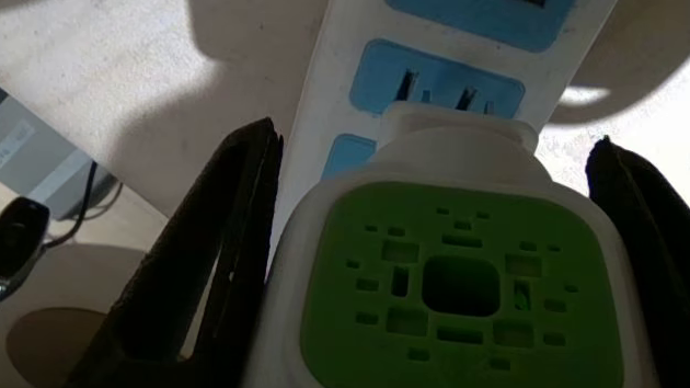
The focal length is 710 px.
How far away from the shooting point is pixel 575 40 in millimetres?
141

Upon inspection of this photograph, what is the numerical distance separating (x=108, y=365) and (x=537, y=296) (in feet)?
0.169

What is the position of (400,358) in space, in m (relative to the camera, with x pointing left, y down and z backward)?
(-0.006, 0.019, -0.079)

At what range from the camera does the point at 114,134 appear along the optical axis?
8.41 inches

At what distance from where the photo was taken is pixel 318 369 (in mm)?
78

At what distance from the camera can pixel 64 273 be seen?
4.502ft

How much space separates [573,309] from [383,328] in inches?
0.91

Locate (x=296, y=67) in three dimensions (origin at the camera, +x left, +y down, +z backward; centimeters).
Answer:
(1.2, -3.3, -18.3)

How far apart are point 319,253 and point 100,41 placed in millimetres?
129

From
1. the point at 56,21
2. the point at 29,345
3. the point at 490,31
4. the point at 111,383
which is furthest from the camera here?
the point at 29,345

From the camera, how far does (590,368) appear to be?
0.078 metres

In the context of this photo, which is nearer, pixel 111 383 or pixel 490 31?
pixel 111 383

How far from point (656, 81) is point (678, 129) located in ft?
0.051

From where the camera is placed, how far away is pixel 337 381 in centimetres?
7.7

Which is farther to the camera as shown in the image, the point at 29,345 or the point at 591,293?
the point at 29,345

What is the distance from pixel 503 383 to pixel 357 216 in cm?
2.9

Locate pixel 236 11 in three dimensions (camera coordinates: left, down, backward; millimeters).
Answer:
(27, -46, -176)

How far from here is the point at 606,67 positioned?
0.165m

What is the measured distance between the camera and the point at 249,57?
0.606 ft

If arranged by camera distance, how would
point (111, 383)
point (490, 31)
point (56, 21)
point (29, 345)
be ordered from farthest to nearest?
point (29, 345) → point (56, 21) → point (490, 31) → point (111, 383)

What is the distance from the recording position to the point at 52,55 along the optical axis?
197mm
